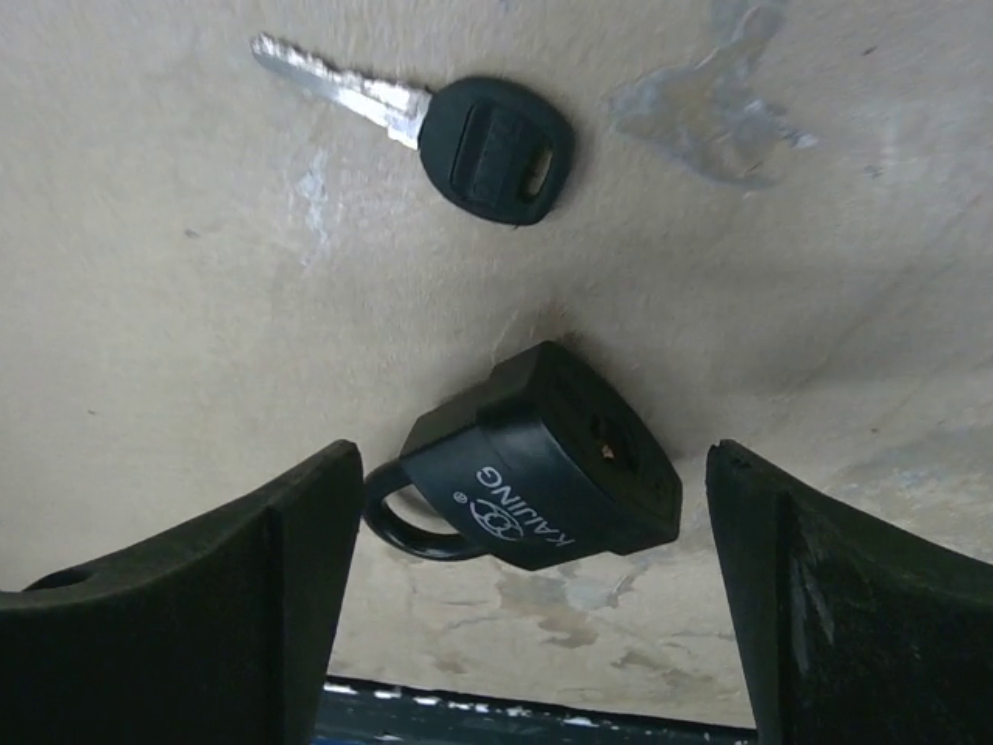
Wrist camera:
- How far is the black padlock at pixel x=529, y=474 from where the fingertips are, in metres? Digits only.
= 0.005
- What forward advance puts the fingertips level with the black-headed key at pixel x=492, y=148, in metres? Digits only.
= 0.032
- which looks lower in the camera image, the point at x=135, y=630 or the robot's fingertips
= the point at x=135, y=630
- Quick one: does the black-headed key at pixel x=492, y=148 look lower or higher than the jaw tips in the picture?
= higher
